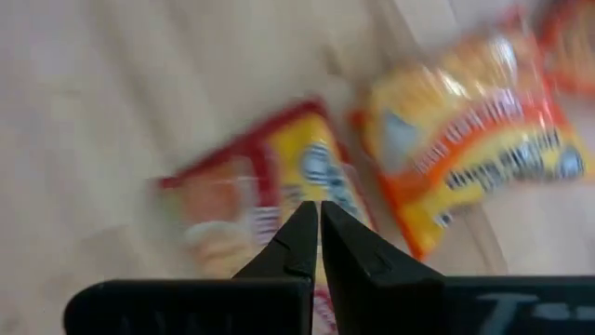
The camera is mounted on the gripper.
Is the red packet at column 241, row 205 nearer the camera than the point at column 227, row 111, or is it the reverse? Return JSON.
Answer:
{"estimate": "red packet at column 241, row 205"}
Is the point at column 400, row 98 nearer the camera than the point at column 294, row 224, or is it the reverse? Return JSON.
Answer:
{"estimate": "point at column 294, row 224"}
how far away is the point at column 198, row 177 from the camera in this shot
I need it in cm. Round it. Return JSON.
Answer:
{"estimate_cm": 18}
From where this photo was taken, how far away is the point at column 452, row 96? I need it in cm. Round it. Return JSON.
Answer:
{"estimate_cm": 18}
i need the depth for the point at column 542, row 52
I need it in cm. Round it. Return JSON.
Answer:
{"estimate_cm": 20}
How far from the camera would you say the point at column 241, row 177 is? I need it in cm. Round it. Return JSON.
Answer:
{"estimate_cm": 18}
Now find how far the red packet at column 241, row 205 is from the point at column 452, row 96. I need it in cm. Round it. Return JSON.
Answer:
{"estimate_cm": 14}
